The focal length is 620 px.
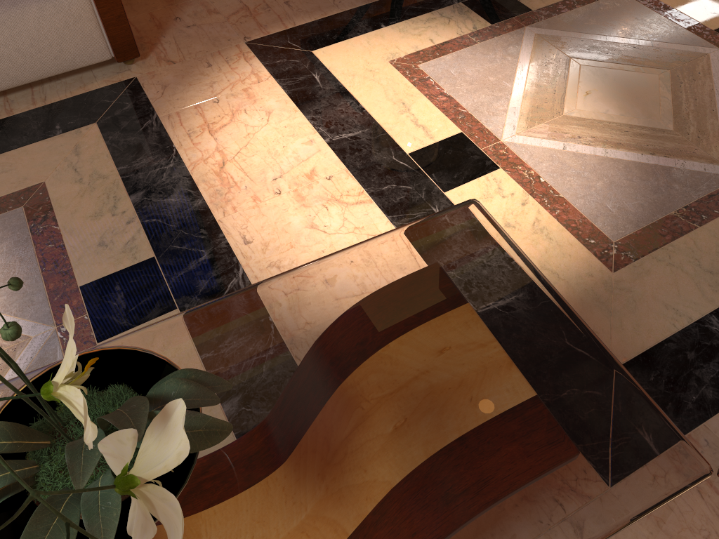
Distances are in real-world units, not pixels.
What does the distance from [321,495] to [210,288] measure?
1.02 meters

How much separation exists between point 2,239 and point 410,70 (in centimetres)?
168

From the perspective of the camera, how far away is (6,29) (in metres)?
2.38

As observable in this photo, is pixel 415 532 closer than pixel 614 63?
Yes

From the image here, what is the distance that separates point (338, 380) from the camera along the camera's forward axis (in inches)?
45.4

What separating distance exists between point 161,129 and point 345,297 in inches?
58.6

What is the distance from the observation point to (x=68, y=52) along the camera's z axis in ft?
8.33

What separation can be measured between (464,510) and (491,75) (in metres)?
2.00

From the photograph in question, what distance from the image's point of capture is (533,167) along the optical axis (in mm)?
2222

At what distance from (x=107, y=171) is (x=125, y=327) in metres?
0.72

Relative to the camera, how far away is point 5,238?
2083 millimetres

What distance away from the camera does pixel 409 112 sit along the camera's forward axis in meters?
2.45

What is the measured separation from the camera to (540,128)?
2363 mm

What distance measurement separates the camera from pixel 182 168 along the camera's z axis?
2.29m

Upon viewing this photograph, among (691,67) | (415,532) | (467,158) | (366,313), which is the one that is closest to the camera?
(415,532)

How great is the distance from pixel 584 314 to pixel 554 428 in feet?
2.65

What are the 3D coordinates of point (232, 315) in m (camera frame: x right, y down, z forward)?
(-0.26, 0.14, 1.26)

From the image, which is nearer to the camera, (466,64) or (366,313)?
(366,313)

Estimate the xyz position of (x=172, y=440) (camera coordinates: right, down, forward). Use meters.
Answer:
(-0.20, 0.20, 0.65)

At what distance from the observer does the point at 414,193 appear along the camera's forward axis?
2158 mm

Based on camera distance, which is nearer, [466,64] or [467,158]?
[467,158]

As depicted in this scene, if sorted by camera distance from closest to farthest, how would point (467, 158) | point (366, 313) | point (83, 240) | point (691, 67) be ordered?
point (366, 313) → point (83, 240) → point (467, 158) → point (691, 67)

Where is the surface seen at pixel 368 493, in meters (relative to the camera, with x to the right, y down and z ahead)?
(0.01, 0.41, 1.02)
